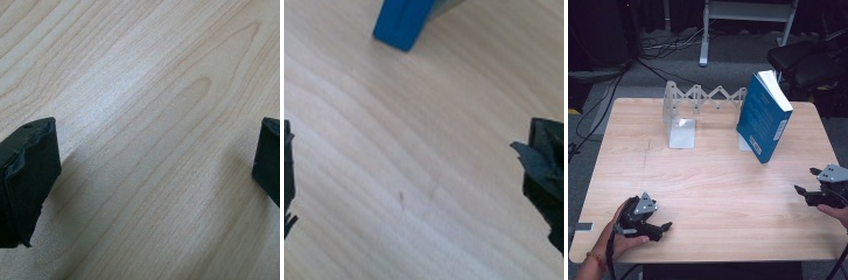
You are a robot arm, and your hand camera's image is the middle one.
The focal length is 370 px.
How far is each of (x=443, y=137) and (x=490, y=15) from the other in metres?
0.131

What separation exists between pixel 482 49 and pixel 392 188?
5.33 inches

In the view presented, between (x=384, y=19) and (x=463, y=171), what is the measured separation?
10.7cm

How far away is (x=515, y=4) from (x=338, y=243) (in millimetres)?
252

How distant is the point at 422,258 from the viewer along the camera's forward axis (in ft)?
0.615

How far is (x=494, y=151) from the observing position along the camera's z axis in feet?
0.771

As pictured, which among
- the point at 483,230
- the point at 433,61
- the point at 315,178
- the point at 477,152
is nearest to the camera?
the point at 315,178

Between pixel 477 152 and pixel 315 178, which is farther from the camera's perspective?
pixel 477 152

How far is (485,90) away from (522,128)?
0.117 ft

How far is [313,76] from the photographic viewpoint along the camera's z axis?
0.214 meters

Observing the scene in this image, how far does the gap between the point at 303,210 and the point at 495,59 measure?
0.580 feet

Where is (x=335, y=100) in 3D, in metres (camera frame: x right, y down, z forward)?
(-0.053, -0.023, 0.212)

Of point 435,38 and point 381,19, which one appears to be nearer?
point 381,19

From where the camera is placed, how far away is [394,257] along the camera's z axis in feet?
0.598

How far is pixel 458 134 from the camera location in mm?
232

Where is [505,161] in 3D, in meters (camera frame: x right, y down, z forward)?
(0.049, 0.013, 0.234)

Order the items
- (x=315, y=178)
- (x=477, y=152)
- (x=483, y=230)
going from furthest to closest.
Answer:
(x=477, y=152), (x=483, y=230), (x=315, y=178)

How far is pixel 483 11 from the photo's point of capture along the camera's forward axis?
30.2 centimetres

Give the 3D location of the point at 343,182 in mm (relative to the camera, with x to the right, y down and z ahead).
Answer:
(-42, 22, 190)

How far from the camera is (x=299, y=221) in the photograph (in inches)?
6.81

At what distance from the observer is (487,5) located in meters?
0.307

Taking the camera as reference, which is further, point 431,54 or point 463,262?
point 431,54

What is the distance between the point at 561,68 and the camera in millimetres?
298
